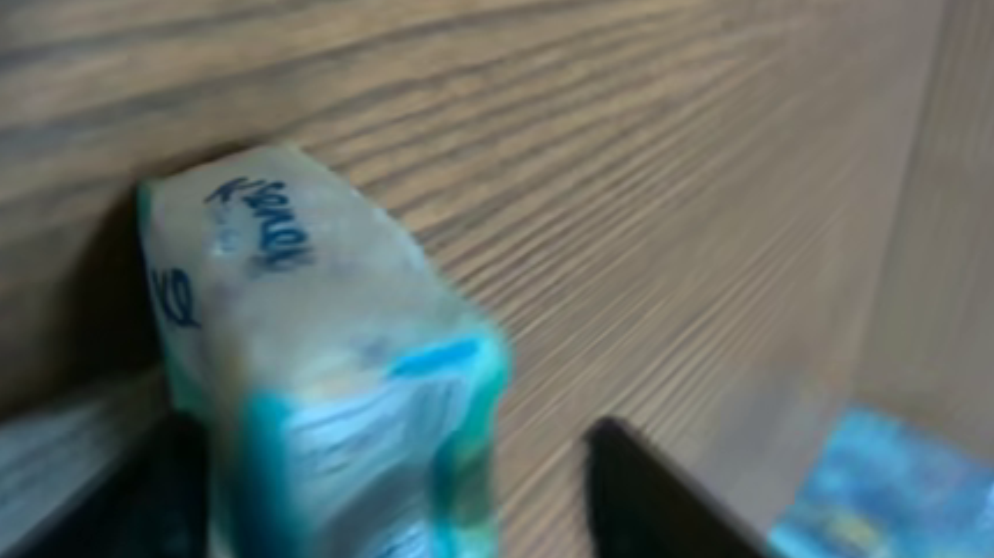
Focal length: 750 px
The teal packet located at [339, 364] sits 2.8 centimetres from the gripper's fingertips.
